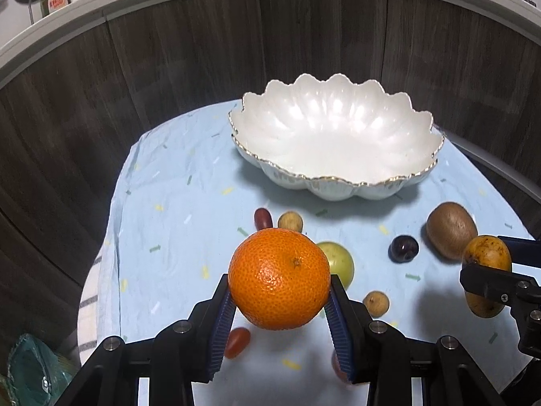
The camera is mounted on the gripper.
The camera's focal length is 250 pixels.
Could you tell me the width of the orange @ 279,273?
42 mm
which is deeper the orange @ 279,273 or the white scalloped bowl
the white scalloped bowl
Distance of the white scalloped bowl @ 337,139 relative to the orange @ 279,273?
313 mm
